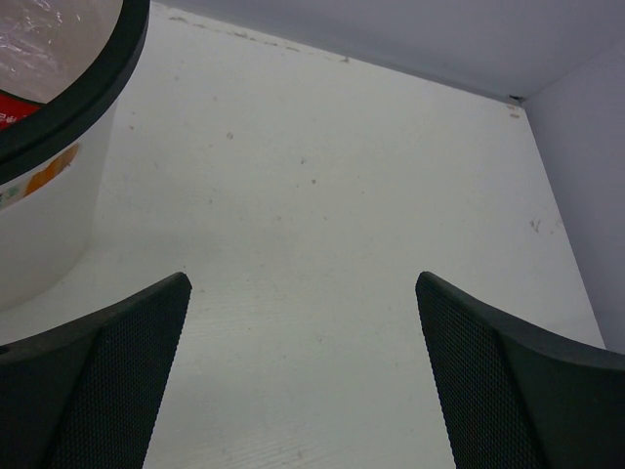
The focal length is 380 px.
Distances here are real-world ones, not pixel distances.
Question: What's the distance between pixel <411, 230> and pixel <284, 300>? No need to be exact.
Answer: about 21 centimeters

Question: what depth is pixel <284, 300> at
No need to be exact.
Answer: about 39 centimeters

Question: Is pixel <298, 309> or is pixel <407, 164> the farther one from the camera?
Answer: pixel <407, 164>

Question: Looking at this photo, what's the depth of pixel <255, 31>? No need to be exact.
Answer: about 48 centimeters

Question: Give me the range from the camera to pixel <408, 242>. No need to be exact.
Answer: about 49 centimeters

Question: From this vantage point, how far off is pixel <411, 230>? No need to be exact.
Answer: about 50 centimeters

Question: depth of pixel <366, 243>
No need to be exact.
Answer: about 46 centimeters

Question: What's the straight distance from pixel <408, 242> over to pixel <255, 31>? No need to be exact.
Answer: about 33 centimeters

